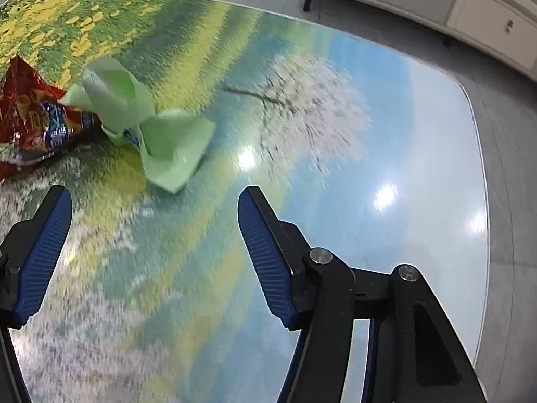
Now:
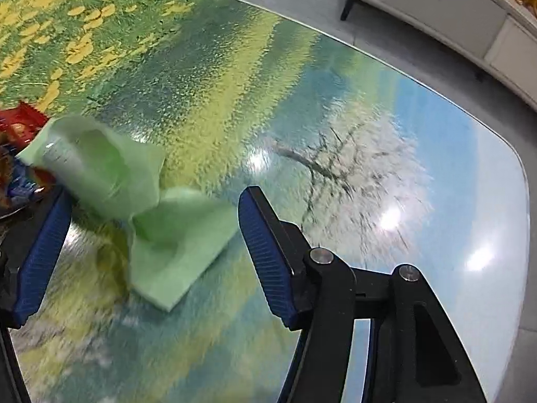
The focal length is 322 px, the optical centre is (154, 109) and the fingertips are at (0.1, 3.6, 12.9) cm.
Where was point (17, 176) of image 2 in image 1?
[53, 125]
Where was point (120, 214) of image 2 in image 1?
[133, 123]
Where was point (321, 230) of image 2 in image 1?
[276, 136]
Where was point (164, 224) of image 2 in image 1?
[161, 135]
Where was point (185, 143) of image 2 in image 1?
[168, 94]
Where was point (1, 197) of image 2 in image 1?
[41, 143]
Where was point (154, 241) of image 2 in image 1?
[155, 154]
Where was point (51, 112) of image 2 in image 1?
[67, 89]
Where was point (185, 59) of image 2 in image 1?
[161, 42]
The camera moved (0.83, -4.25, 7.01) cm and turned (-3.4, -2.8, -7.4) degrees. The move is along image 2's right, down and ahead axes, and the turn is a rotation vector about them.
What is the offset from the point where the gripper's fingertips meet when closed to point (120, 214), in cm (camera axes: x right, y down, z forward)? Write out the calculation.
Match in image 1: (133, 123)
Lens distortion: small
Corrected for the turn = (133, 123) rotated by (3.4, 2.8, 7.4) degrees = (148, 102)
Shift in y = 102 − 214 = -112 px
Pixels from centre = 102 − 109 = -7 px
Depth = (focal length × move down − pixels from centre × move ahead) ÷ shift = (322 × (-4.25) − (-7) × 7.01) ÷ (-112) = (-1368.5 − (-49.07)) ÷ (-112) = -1319.43 ÷ (-112) = 11.8 cm
Right of the camera ≈ -1.3 cm
Down from the camera ≈ 4.0 cm
Offset = (right, down, depth) − fingertips = (-1.3, 4.0, 11.8) − (0.1, 3.6, 12.9) = (-1.4, 0.4, -1.1) cm
If I closed now, would that point be between the fingertips? yes
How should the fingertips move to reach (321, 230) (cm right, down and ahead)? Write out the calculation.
Match in image 1: (276, 136)
Lens distortion: too large to triangulate
Depth ≈ 13.9 cm
Right of the camera ≈ 8.5 cm
Down from the camera ≈ 6.1 cm
Offset = (right, down, depth) − fingertips = (8.5, 6.1, 13.9) − (0.1, 3.6, 12.9) = (8.4, 2.5, 1.0) cm
If I closed now, would that point be between the fingertips? no
